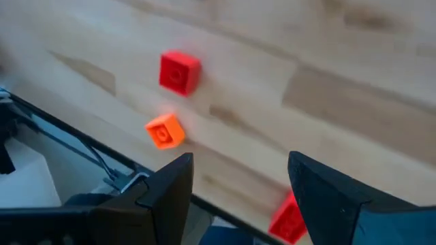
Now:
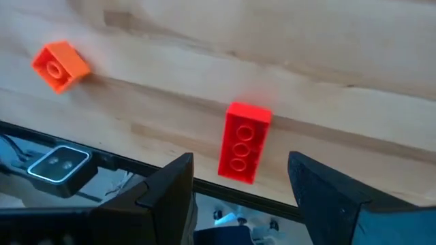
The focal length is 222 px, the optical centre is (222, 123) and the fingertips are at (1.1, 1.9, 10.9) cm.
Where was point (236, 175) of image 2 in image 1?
[283, 237]
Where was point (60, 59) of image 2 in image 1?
[168, 128]
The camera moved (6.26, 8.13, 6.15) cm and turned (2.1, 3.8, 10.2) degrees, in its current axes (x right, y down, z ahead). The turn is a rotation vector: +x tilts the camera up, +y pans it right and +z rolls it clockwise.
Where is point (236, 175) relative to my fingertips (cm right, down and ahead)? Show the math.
Same point in image 1: (283, 237)
Lens distortion: small
With the camera's turn undone = (283, 237) rotated by (-2.1, -3.8, -10.2) degrees = (288, 234)
Parallax in y = 234 - 175 = 59 px
Pixels from centre = 234 - 123 = 111 px
Depth = (focal length * move down - pixels from centre * move ahead) / parallax = (222 * 8.13 - 111 * 6.15) / 59 = (1804.86 - 682.65) / 59 = 1122.21 / 59 = 19.0 cm
Right of the camera = (x - centre x) * depth / focal length = (236 - 222) * 19.0 / 222 = 1.2 cm
Down from the camera = (y - centre y) * depth / focal length = (175 - 123) * 19.0 / 222 = 4.5 cm
From the fingertips = (right, down, depth) - fingertips = (1.2, 4.5, 19.0) - (1.1, 1.9, 10.9) = (0.1, 2.6, 8.1) cm
Between the fingers? no
